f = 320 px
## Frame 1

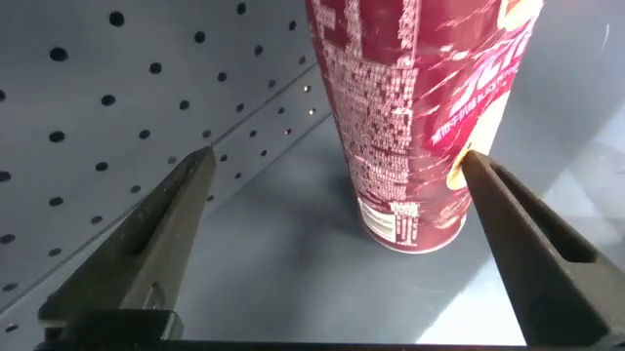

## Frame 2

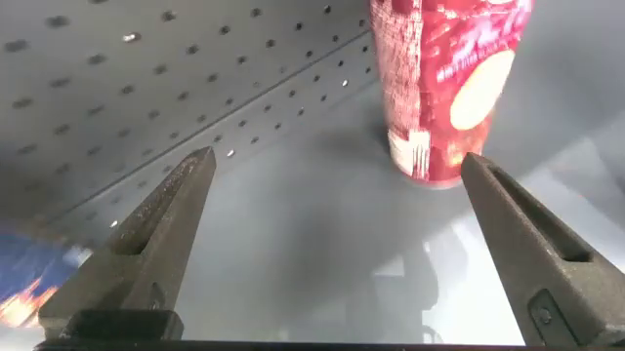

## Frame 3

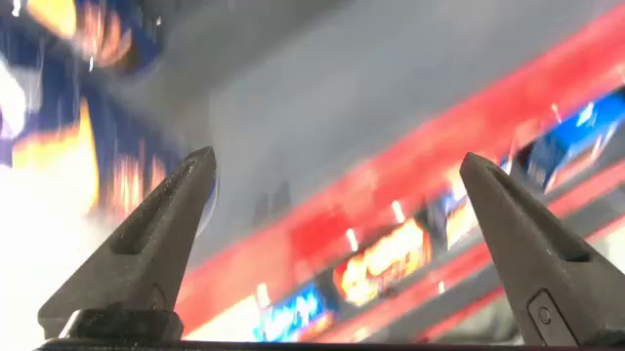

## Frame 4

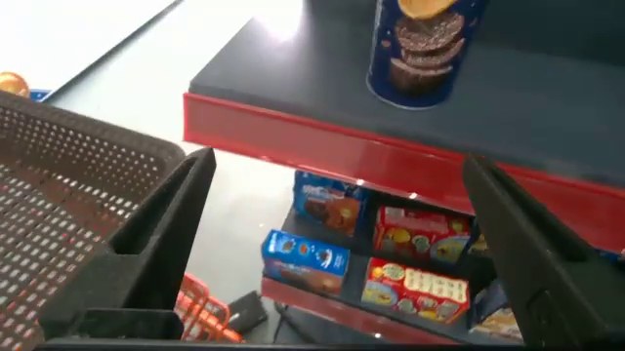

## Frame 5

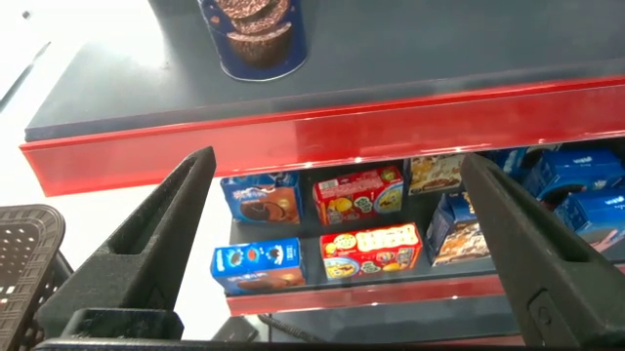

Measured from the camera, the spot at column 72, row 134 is 22 cm away.
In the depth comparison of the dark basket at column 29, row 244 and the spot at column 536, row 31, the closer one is the spot at column 536, row 31.
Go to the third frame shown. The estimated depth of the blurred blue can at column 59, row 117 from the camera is 14 cm.
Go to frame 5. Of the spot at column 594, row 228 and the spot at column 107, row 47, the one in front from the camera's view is the spot at column 107, row 47.
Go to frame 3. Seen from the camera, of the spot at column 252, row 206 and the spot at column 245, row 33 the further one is the spot at column 245, row 33.
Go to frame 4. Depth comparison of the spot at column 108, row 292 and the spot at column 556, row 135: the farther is the spot at column 556, row 135.
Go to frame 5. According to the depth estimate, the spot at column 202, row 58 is 25 cm from the camera.
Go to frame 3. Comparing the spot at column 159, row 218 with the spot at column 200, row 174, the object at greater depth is the spot at column 200, row 174.
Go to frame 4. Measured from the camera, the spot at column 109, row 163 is 32 cm away.
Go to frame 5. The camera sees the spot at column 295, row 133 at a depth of 22 cm.
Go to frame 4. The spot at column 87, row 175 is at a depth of 34 cm.
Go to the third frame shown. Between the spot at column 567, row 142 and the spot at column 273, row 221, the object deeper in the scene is the spot at column 567, row 142.
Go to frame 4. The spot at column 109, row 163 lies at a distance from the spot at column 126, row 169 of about 2 cm.
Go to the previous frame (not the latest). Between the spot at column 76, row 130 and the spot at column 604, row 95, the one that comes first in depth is the spot at column 604, row 95.
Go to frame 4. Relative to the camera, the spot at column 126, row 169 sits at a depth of 31 cm.
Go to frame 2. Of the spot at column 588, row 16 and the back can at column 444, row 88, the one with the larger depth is the spot at column 588, row 16.
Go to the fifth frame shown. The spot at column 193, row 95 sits 22 cm from the camera.
